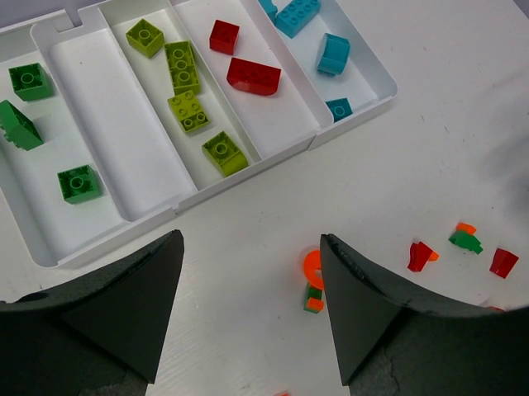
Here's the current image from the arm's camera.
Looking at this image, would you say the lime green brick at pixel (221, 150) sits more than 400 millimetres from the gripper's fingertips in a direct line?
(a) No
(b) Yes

a

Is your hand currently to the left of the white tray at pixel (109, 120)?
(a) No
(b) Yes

a

